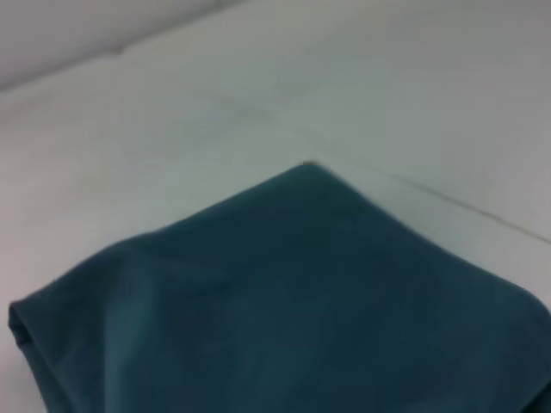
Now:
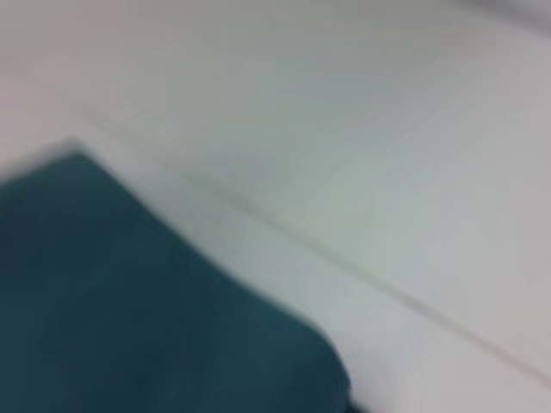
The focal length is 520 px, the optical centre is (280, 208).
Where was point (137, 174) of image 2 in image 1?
[341, 168]
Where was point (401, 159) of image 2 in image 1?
out of view
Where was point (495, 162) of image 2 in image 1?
out of view
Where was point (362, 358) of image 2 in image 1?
out of view
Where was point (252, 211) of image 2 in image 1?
[448, 193]
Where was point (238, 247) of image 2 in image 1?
[437, 224]
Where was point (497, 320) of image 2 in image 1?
out of view
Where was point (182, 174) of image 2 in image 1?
[380, 165]
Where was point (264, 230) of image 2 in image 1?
[462, 208]
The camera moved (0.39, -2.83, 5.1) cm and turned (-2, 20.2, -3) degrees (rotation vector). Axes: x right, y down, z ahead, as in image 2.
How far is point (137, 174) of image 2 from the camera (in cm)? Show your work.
In image 1: (341, 168)
Lens distortion: small
Without the rotation = (341, 168) rotated by (2, -20.2, 3) degrees = (158, 147)
Shift in y = 147 - 174 = -27 px
Pixels from centre = 147 - 208 = -61 px
Depth = (focal length * move down - pixels from centre * move ahead) / shift = (520 * (-2.83) - (-61) * 5.1) / (-27) = (-1471.6 - (-311.1)) / (-27) = -1160.5 / (-27) = 43.0 cm
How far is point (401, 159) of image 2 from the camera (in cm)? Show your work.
In image 1: out of view, so can't triangulate
Depth by eye ~ 50.1 cm
